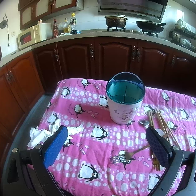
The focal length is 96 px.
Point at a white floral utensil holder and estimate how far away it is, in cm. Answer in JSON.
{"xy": [124, 103], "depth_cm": 24.7}
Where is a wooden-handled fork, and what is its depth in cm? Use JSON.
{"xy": [123, 157], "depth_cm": 23.8}
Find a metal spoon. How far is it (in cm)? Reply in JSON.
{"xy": [144, 123], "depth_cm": 32.7}
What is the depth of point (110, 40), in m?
0.73
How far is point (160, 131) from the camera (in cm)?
27.9
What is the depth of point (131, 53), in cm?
80.3
